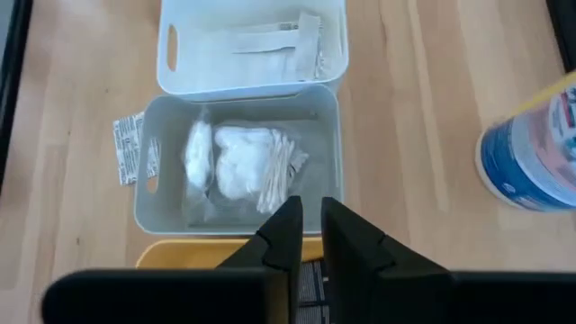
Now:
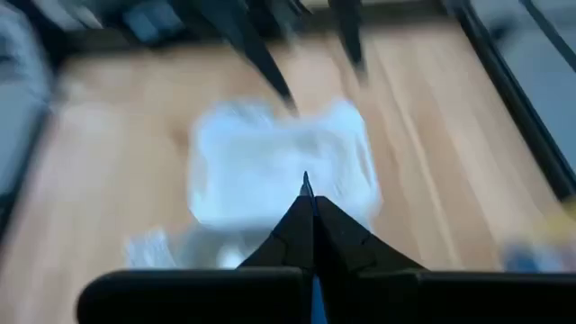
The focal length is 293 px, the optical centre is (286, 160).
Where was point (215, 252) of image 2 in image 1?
[185, 123]
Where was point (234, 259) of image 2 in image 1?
[198, 126]
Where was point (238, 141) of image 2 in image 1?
[209, 14]
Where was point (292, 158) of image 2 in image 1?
[268, 33]
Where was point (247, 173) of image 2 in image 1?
[222, 50]
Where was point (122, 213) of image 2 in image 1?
[104, 94]
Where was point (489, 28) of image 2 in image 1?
out of view
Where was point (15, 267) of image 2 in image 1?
[19, 142]
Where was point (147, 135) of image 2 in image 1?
[121, 15]
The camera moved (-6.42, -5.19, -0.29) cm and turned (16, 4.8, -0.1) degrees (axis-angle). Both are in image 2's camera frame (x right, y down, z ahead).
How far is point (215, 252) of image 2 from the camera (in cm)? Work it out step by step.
Match in image 1: (185, 123)
Lens distortion: small
With the camera's turn undone = (185, 123) rotated by (-16, -4.8, 0.1) degrees = (156, 205)
Parallax in x = 156 - 215 = -59 px
Pixels from centre = 156 - 286 = -130 px
Depth = (focal length × move right - pixels from centre × move ahead) / parallax = (293 × (-6.42) - (-130) × (-0.29)) / (-59) = (-1881.06 - 37.7) / (-59) = -1918.76 / (-59) = 32.5 cm
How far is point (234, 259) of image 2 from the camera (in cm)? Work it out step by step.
Match in image 1: (198, 126)
Lens distortion: small
With the camera's turn undone = (198, 126) rotated by (-16, -4.8, 0.1) degrees = (170, 208)
Parallax in x = 170 - 234 = -64 px
Pixels from centre = 170 - 286 = -116 px
Depth = (focal length × move right - pixels from centre × move ahead) / parallax = (293 × (-6.42) - (-116) × (-0.29)) / (-64) = (-1881.06 - 33.64) / (-64) = -1914.7 / (-64) = 29.9 cm
